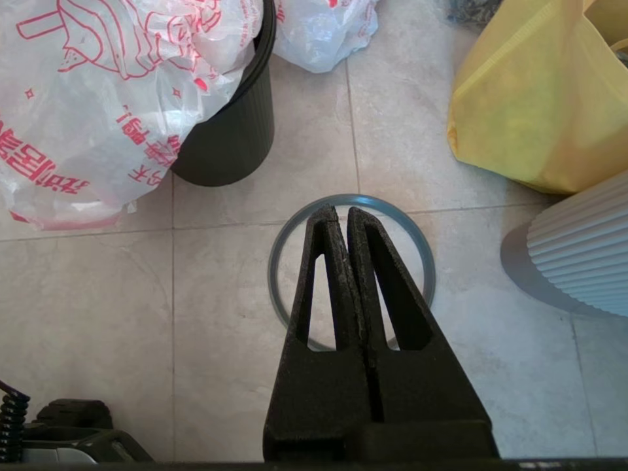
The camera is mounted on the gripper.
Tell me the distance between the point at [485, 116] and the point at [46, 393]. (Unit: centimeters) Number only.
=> 77.0
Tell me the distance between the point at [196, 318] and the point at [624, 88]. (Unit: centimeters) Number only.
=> 60.0
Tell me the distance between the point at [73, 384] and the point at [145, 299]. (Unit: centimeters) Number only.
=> 16.4
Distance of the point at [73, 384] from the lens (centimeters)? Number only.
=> 62.9
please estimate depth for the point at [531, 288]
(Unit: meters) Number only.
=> 0.619
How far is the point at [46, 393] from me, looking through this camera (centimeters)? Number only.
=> 62.6
